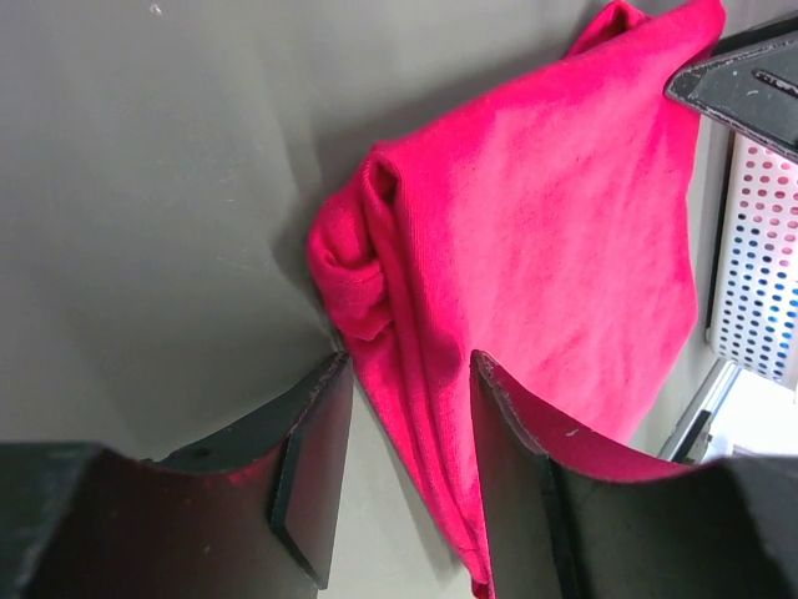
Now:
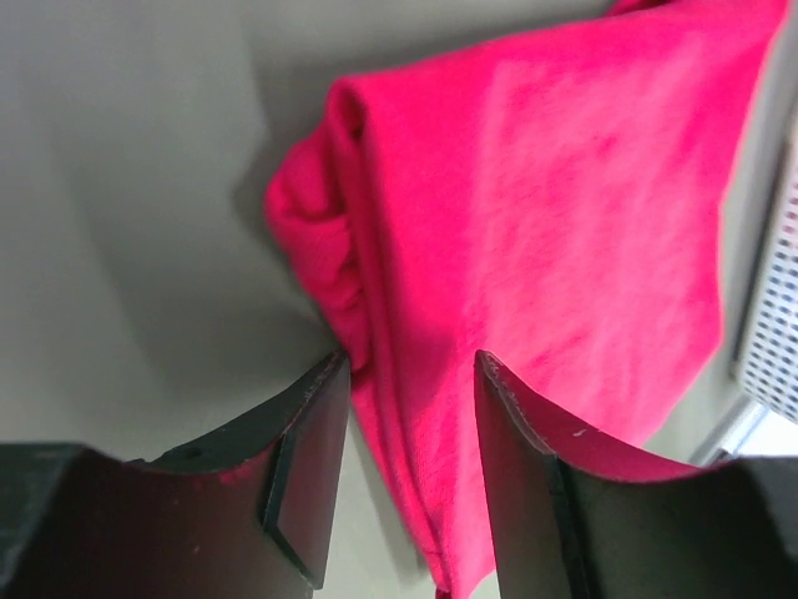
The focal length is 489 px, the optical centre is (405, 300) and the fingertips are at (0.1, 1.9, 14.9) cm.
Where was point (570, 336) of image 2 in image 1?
[570, 338]
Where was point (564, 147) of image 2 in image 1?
[552, 174]
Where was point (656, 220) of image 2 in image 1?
[633, 220]
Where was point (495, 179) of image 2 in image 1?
[500, 212]
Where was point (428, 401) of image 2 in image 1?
[455, 414]
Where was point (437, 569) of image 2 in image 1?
[474, 565]
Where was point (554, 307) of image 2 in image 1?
[555, 315]
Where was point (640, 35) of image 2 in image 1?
[610, 67]
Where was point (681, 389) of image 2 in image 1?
[668, 368]
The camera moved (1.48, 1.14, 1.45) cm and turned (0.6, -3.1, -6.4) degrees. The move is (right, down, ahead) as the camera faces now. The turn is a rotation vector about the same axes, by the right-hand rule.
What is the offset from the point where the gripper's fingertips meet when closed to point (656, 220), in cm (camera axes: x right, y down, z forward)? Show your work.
Match in image 1: (633, 220)
Lens distortion: small
Corrected for the turn = (633, 220) rotated by (-0.6, 3.1, 6.4) degrees = (673, 251)
Parallax in y = 251 − 220 = 31 px
Pixels from centre = 251 − 300 = -49 px
Depth = (focal length × move down − pixels from centre × move ahead) ÷ parallax = (489 × 1.14 − (-49) × 1.45) ÷ 31 = (557.46 − (-71.05)) ÷ 31 = 628.51 ÷ 31 = 20.3 cm
Right of the camera = (x − centre x) × depth ÷ focal length = (656 − 405) × 20.3 ÷ 489 = 10.4 cm
Down from the camera = (y − centre y) × depth ÷ focal length = (220 − 300) × 20.3 ÷ 489 = -3.3 cm
Offset = (right, down, depth) − fingertips = (10.4, -3.3, 20.3) − (0.1, 1.9, 14.9) = (10.3, -5.2, 5.4) cm
If I closed now, would that point be between the fingertips? no
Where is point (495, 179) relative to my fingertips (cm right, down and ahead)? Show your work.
Match in image 1: (500, 212)
Lens distortion: small
Corrected for the turn = (500, 212) rotated by (-0.6, 3.1, 6.4) degrees = (537, 229)
Parallax in y = 229 − 179 = 50 px
Pixels from centre = 229 − 300 = -71 px
Depth = (focal length × move down − pixels from centre × move ahead) ÷ parallax = (489 × 1.14 − (-71) × 1.45) ÷ 50 = (557.46 − (-102.95)) ÷ 50 = 660.41 ÷ 50 = 13.2 cm
Right of the camera = (x − centre x) × depth ÷ focal length = (495 − 405) × 13.2 ÷ 489 = 2.4 cm
Down from the camera = (y − centre y) × depth ÷ focal length = (179 − 300) × 13.2 ÷ 489 = -3.3 cm
Offset = (right, down, depth) − fingertips = (2.4, -3.3, 13.2) − (0.1, 1.9, 14.9) = (2.3, -5.2, -1.7) cm
If I closed now, would that point be between the fingertips? no
